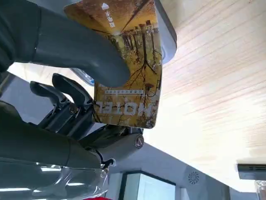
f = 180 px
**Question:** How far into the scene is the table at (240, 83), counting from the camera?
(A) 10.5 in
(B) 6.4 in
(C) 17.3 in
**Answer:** (B)

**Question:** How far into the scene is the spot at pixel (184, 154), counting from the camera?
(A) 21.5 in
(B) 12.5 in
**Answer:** (B)

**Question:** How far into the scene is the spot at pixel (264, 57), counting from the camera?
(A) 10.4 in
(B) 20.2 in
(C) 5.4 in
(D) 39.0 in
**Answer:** (C)

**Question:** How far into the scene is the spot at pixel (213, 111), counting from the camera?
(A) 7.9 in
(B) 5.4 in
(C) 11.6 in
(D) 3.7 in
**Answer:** (A)

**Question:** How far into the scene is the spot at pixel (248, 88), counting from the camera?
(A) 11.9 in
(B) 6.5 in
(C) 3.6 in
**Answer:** (B)

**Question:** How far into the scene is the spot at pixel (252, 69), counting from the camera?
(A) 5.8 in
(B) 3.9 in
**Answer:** (A)

